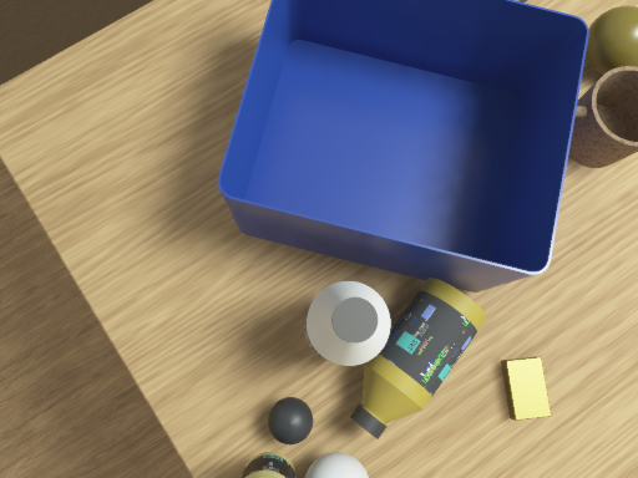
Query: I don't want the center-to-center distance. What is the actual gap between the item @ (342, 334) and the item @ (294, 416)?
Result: 1.6 in
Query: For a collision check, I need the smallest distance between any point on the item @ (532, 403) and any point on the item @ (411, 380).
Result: 1.7 in
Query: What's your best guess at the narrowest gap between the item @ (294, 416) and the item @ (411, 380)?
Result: 1.3 in
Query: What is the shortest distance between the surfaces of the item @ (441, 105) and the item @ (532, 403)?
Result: 2.6 in
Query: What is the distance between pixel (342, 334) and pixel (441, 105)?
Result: 12.1 in
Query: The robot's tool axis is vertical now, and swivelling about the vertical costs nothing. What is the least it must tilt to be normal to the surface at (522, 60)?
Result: 90 deg
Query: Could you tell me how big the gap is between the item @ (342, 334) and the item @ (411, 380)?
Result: 0.2 in
